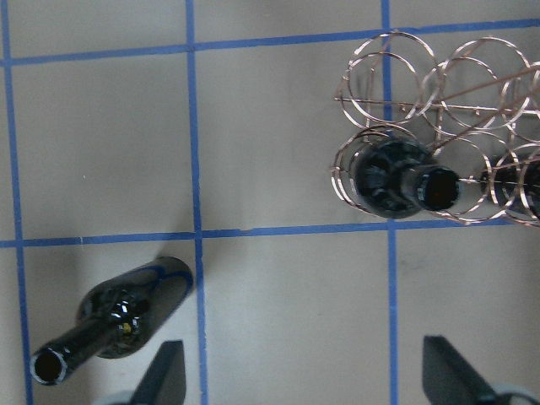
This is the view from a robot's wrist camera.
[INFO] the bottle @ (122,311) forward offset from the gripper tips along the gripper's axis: 0.17 m.
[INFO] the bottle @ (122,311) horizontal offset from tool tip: Left 0.14 m.
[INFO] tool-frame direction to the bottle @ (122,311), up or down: Down.
